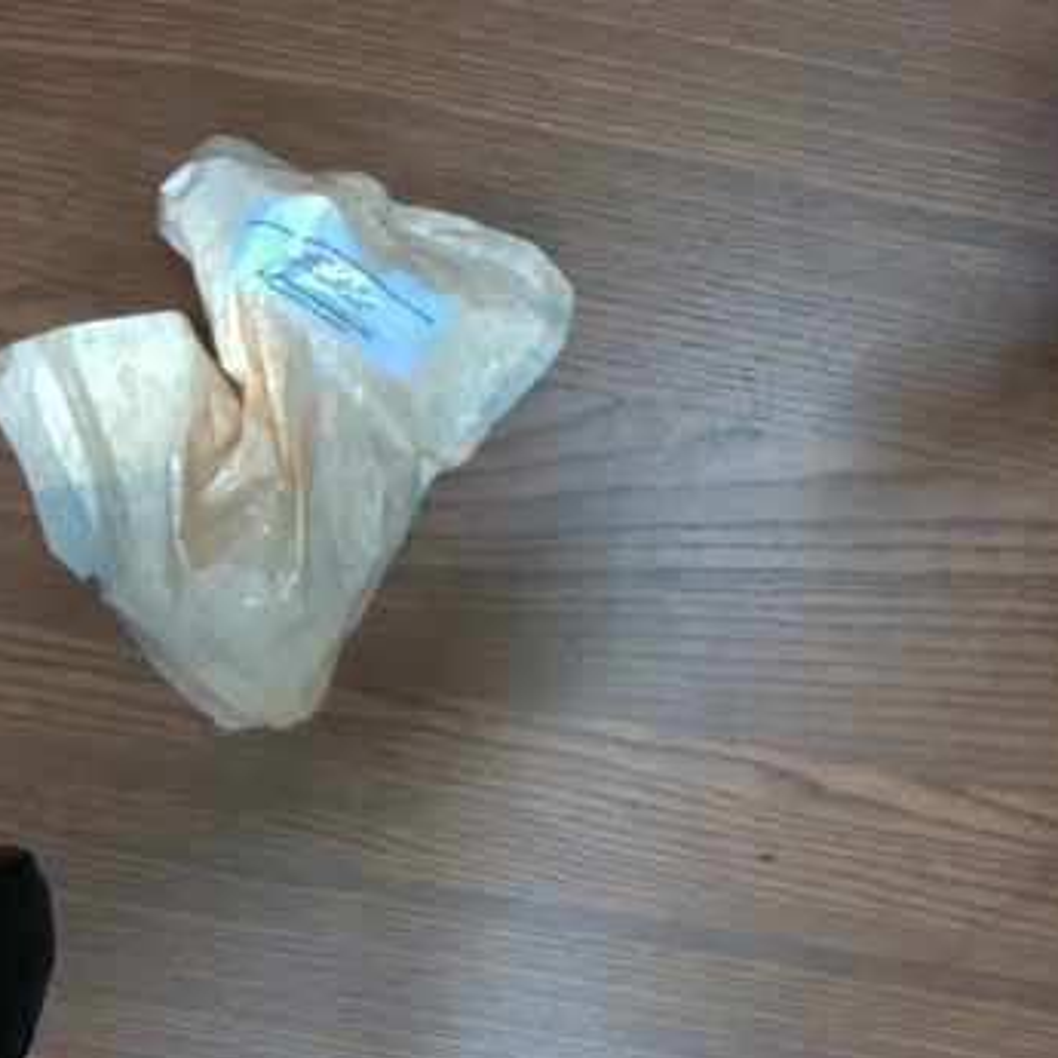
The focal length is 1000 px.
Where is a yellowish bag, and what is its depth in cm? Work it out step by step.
Location: (228, 476)
Endpoints: (108, 599), (385, 194)
Size in the image = √((385 − 108)² + (599 − 194)²) = 491 px
Physical size ≈ 15.9 cm
Distance from the camera = focal length × physical size ÷ size in the image = 1000 × 15.9 ÷ 491 = 32.4 cm
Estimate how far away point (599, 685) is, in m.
0.377
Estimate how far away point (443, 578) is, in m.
0.371
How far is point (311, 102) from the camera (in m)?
0.357
